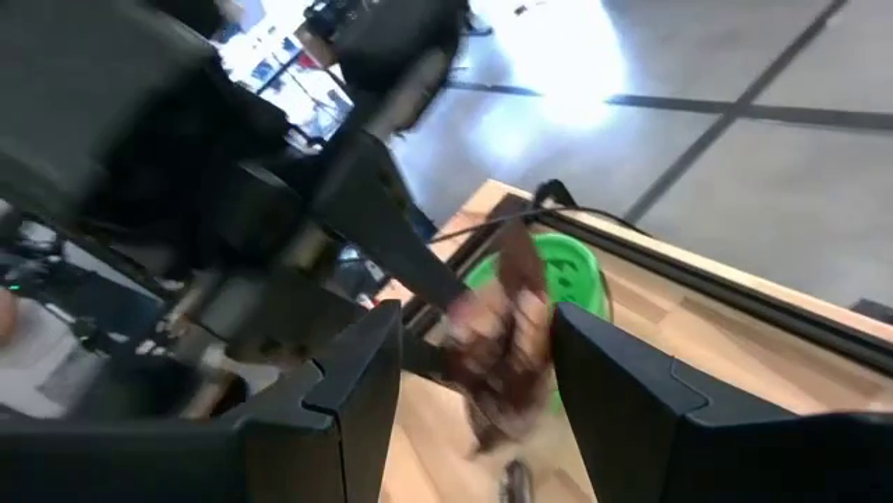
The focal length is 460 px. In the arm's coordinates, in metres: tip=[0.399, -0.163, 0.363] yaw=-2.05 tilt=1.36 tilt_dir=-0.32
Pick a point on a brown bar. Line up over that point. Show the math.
Brown bar: at (504, 336)
Going straight down, the gripper lands at: (488, 325)
Gap right in the picture ≈ 0.003 m
Gap up in the picture ≈ -0.004 m
Picture right, in the arm's axes = (cos(yaw), sin(yaw)) = (cos(-2.05), sin(-2.05)) = (-0.461, -0.887)
Picture up, in the arm's axes = (-sin(yaw), cos(yaw)) = (0.887, -0.461)
Move = gap right × picture right + gap up × picture up = 0.003 × (-0.461, -0.887) + (-0.004) × (0.887, -0.461) = (-0.005, -0.001) m
New position = tip + move = (0.399, -0.163) + (-0.005, -0.001) = (0.394, -0.164) m
Distance to move = √((-0.005)² + (-0.001)²) = 0.005 m
Lined up to begin with (within 0.02 m)? 0.005 < 0.02, so yes
